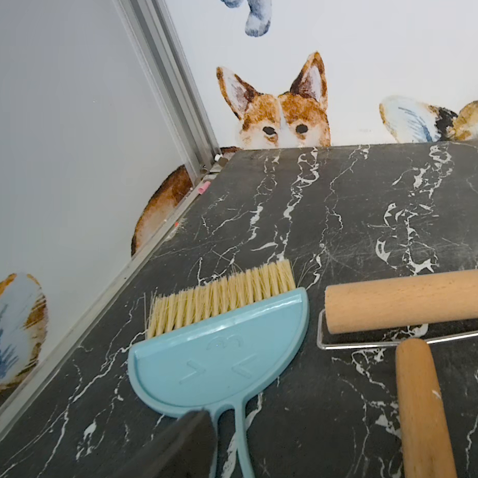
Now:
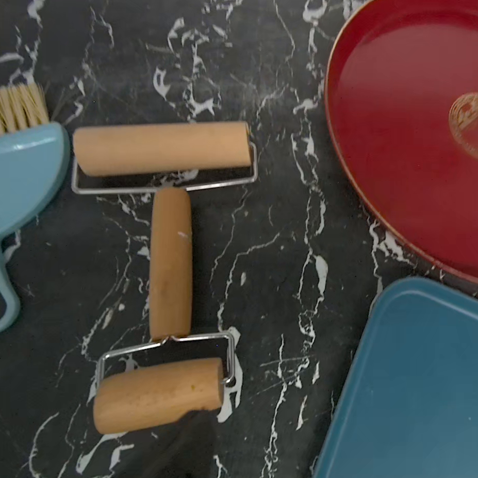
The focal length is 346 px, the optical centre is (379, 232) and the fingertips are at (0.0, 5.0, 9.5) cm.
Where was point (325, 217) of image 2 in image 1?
out of view
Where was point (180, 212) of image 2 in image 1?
[428, 367]
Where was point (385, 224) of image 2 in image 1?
out of view
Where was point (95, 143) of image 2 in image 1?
[341, 297]
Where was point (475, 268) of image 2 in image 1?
out of view
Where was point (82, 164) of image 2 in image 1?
[328, 320]
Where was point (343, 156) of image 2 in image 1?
out of view
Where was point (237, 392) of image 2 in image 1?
out of view
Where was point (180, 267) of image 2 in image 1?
[443, 438]
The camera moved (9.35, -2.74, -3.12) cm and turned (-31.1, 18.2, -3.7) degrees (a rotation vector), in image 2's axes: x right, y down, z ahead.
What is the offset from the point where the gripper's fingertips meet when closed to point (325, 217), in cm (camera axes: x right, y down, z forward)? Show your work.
Same point in image 1: out of view, so can't triangulate
Depth by eye: about 26.9 cm
Right of the camera = (x - centre x) * depth / focal length = (325 - 379) * 26.9 / 346 = -4.2 cm
Down from the camera = (y - centre y) * depth / focal length = (217 - 232) * 26.9 / 346 = -1.2 cm
From the fingertips = (right, down, depth) - fingertips = (-4.2, -1.2, 26.9) - (0.0, 5.0, 9.5) = (-4.2, -6.2, 17.4) cm
Between the fingers? no
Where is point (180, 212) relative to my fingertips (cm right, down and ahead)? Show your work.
Same point in image 1: (428, 367)
Lens distortion: small
Without the rotation = (428, 367) rotated by (31.1, -18.2, 3.7) degrees = (312, 170)
Parallax in x = 312 - 180 = 132 px
Pixels from centre = 312 - 379 = -67 px
Depth = (focal length * move right - pixels from centre * move ahead) / parallax = (346 * 9.35 - (-67) * (-3.12)) / 132 = (3235.1 - 209.04) / 132 = 3026.06 / 132 = 22.9 cm
Right of the camera = (x - centre x) * depth / focal length = (180 - 379) * 22.9 / 346 = -13.2 cm
Down from the camera = (y - centre y) * depth / focal length = (212 - 232) * 22.9 / 346 = -1.3 cm
From the fingertips = (right, down, depth) - fingertips = (-13.2, -1.3, 22.9) - (0.0, 5.0, 9.5) = (-13.2, -6.3, 13.4) cm
Between the fingers? no
